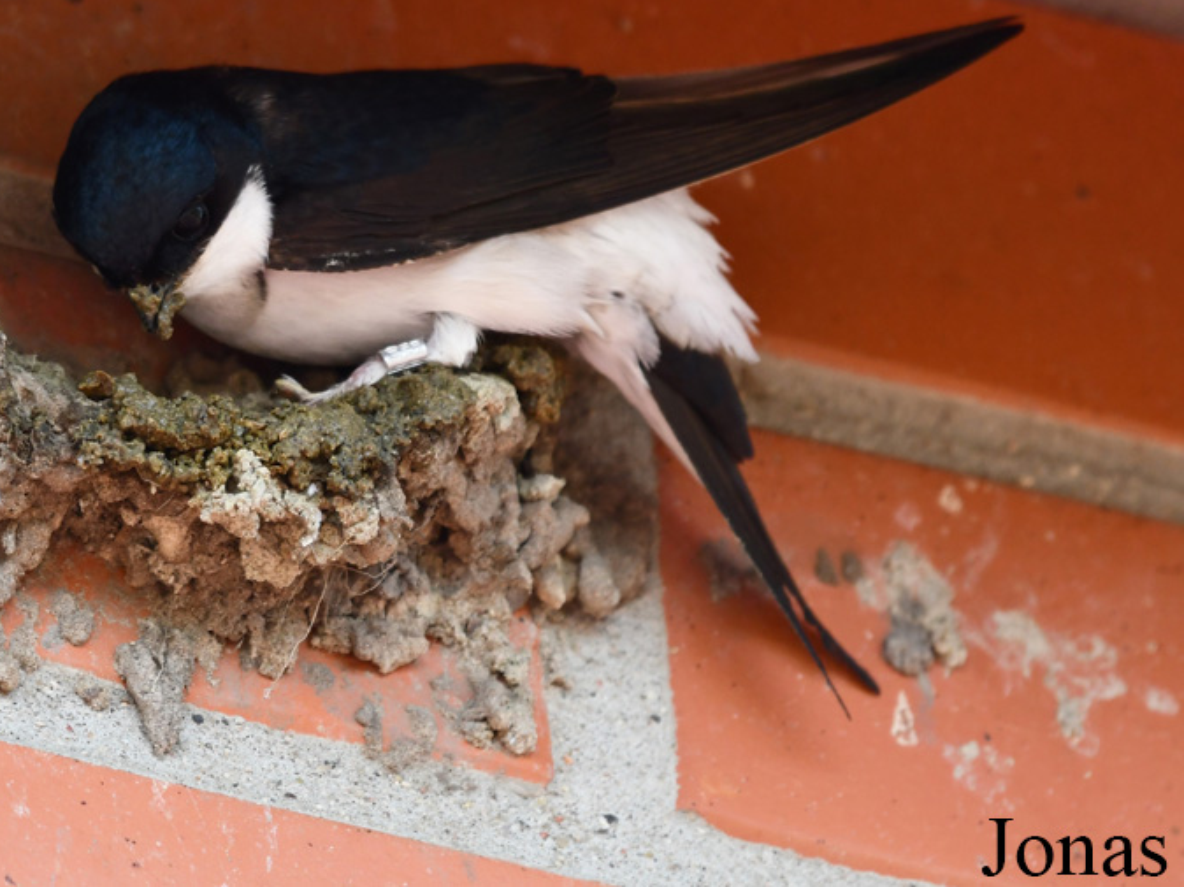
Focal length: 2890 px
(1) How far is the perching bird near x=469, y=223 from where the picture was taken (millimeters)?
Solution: About 407 millimeters from the camera.
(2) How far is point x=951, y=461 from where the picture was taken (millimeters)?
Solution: About 395 millimeters from the camera.
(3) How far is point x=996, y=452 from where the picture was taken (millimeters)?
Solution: About 396 millimeters from the camera.
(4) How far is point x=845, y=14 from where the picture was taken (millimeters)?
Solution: About 411 millimeters from the camera.
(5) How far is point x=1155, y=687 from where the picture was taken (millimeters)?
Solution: About 383 millimeters from the camera.
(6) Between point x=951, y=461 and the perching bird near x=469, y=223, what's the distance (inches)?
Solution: Straight line: 2.9 inches.
